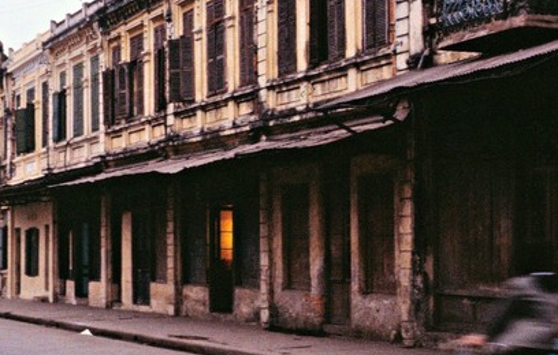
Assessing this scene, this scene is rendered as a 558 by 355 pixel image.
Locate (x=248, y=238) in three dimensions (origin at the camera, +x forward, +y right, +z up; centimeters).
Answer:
(2392, -70, -138)

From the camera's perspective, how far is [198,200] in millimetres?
26288

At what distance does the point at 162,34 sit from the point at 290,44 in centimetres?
743

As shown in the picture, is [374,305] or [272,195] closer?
[374,305]

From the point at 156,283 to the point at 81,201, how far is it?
6454mm

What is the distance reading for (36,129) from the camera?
38.6 meters

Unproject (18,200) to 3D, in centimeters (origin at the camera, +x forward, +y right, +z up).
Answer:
(3773, -942, -81)

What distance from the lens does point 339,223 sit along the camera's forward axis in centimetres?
2051

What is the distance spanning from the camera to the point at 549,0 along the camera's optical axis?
1436 cm

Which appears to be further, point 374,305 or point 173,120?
point 173,120

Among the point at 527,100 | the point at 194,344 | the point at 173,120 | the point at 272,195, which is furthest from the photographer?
the point at 173,120

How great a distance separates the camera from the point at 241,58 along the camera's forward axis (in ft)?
79.6

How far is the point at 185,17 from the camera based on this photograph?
27367mm

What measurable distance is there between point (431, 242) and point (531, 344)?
1081cm

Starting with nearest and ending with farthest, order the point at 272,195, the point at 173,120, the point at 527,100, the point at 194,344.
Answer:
1. the point at 527,100
2. the point at 194,344
3. the point at 272,195
4. the point at 173,120

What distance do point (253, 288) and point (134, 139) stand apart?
8098 mm

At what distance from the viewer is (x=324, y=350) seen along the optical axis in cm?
1731

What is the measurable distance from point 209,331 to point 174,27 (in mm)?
9506

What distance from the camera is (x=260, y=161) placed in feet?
74.0

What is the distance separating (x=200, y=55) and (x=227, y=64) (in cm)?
173

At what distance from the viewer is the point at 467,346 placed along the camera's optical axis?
23.2ft

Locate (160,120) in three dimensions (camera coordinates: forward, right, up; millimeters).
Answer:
(28177, -3175, 1523)

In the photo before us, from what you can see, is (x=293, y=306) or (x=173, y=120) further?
(x=173, y=120)
